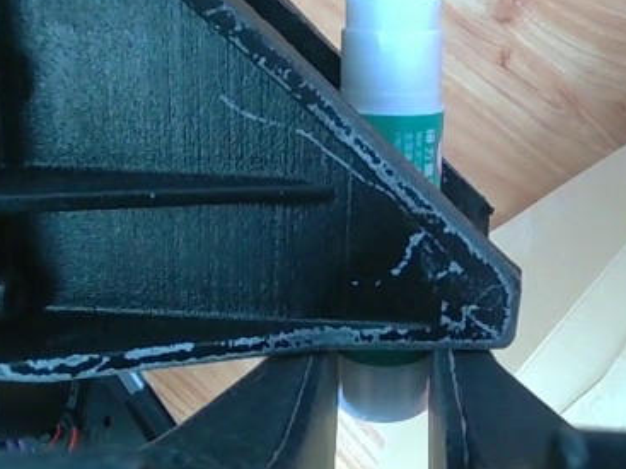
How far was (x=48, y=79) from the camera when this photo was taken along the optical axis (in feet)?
0.332

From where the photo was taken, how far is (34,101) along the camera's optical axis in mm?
102

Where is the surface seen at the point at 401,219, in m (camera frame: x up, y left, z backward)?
(0.002, -0.013, -0.105)

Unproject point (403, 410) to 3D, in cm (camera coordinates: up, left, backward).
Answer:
(-3.0, -1.6, -12.6)

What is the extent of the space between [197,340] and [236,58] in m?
0.039

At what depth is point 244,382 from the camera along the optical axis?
10.2 centimetres

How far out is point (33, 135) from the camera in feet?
0.341

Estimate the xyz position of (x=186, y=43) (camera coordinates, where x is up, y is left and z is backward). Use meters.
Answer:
(0.025, 0.016, -0.099)

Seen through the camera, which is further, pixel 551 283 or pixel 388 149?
pixel 551 283

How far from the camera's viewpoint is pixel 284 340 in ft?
0.353

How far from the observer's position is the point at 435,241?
0.347 ft

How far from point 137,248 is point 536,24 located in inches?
10.79

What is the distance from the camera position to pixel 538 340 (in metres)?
0.309

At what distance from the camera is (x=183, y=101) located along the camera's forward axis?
10.1cm

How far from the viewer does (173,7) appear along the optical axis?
0.098m

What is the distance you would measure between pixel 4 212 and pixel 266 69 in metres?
0.038

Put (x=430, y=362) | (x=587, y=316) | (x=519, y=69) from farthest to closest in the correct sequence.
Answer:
(x=519, y=69) → (x=587, y=316) → (x=430, y=362)

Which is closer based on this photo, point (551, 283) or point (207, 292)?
point (207, 292)

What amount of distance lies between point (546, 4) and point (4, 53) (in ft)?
0.929

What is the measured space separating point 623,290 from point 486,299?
21.2 centimetres

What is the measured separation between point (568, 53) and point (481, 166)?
0.063 meters

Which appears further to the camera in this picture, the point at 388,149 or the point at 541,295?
the point at 541,295

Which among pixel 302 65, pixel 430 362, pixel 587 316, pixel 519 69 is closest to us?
pixel 302 65
